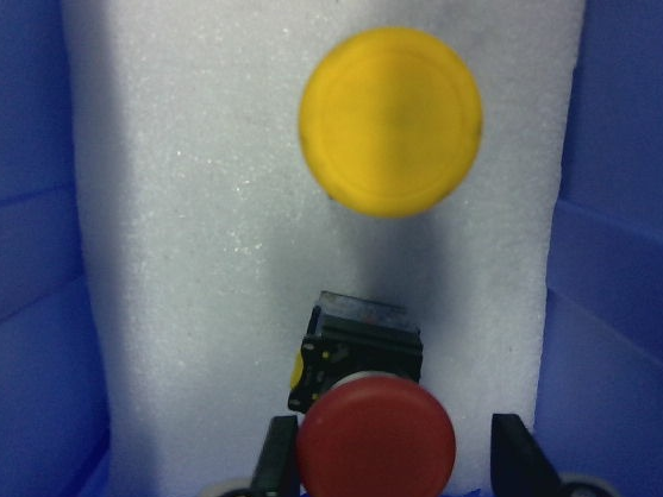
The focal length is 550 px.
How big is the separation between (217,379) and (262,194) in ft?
0.226

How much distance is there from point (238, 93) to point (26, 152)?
6.5 centimetres

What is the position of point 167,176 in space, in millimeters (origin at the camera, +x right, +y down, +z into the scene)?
(-56, -25, 190)

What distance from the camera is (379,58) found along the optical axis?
11.0cm

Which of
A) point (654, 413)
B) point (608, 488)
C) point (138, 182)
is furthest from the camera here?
point (138, 182)

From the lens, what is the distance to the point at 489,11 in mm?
177

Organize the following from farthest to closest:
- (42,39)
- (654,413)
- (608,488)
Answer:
(42,39) → (654,413) → (608,488)

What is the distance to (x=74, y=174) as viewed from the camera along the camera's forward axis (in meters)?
0.186

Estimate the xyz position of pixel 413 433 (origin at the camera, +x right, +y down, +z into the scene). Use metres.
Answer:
(0.020, 0.045, 0.132)

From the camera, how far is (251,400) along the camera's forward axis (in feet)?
0.661

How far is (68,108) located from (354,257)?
0.348 ft

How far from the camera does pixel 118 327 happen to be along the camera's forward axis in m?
0.195

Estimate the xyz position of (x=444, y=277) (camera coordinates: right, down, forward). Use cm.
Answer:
(4.0, 1.0, 19.4)

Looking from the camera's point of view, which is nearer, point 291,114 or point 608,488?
point 608,488

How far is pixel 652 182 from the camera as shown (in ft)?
0.469

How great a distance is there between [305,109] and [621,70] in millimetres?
104

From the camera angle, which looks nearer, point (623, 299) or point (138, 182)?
point (623, 299)

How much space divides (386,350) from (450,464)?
4.0 centimetres

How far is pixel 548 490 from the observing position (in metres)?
0.113

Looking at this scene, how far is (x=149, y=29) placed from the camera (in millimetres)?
179

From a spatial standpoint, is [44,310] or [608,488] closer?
[608,488]

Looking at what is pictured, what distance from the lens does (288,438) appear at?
14.2 cm
